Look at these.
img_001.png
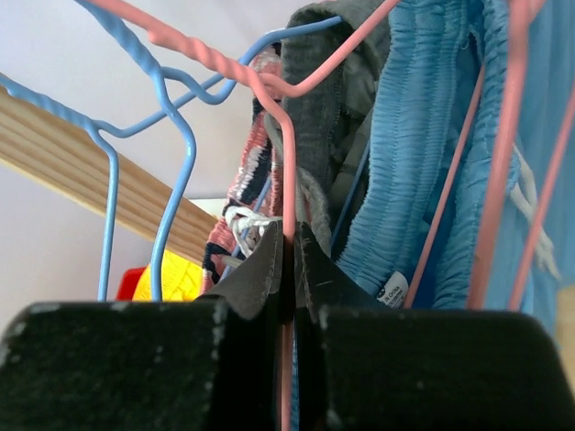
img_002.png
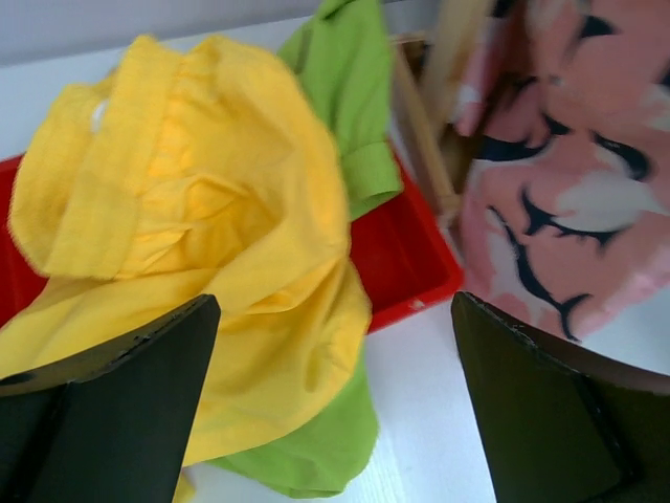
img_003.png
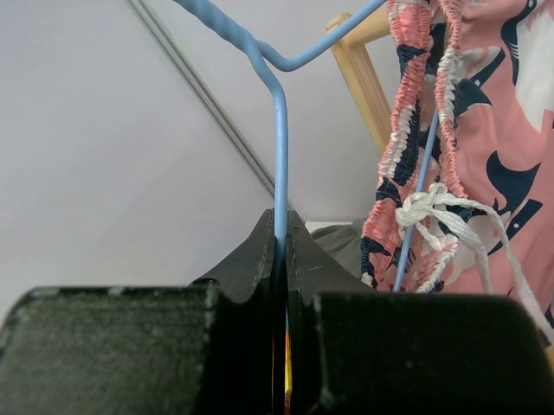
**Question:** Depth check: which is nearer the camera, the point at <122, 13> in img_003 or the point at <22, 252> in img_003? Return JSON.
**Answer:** {"answer": "point at <22, 252> in img_003"}

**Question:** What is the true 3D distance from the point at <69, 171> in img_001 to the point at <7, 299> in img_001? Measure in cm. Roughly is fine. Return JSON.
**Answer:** {"answer_cm": 62}

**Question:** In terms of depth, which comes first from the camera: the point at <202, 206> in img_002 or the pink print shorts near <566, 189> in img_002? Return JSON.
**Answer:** {"answer": "pink print shorts near <566, 189> in img_002"}

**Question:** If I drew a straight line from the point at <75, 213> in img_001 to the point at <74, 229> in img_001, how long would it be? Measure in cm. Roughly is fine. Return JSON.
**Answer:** {"answer_cm": 4}

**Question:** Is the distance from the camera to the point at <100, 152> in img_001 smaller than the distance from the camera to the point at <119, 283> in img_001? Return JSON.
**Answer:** {"answer": true}

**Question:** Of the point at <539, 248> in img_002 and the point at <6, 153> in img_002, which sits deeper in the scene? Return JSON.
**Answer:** {"answer": "point at <6, 153> in img_002"}

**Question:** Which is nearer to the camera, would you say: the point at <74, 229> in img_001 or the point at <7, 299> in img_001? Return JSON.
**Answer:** {"answer": "point at <7, 299> in img_001"}

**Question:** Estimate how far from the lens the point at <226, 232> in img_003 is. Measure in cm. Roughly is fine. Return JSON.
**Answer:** {"answer_cm": 96}

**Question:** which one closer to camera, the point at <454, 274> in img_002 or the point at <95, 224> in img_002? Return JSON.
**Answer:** {"answer": "point at <95, 224> in img_002"}

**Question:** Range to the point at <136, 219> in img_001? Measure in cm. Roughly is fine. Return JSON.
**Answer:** {"answer_cm": 28}

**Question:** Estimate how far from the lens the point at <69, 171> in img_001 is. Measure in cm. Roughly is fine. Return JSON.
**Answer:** {"answer_cm": 24}

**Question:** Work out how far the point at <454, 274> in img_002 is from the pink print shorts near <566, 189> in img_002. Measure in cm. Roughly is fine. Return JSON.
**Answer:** {"answer_cm": 11}

